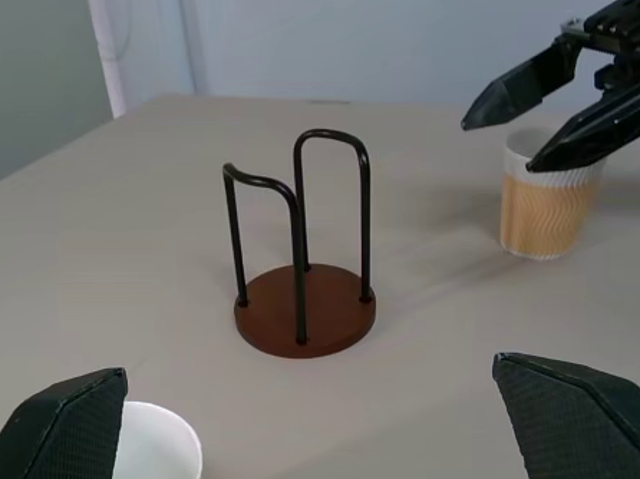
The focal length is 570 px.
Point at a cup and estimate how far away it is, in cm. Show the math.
Pixel: (547, 204)
Endpoints: (504, 185), (588, 208)
Size in the image = √((588 - 504)² + (208 - 185)²) = 87 px
Physical size ≈ 5.8 cm
Depth = focal length · physical size / size in the image = 570 · 5.8 / 87 = 38.0 cm
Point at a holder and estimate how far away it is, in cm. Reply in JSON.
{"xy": [320, 319], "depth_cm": 38.3}
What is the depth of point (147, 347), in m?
0.39
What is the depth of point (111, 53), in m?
0.96
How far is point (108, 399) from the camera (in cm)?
9.4
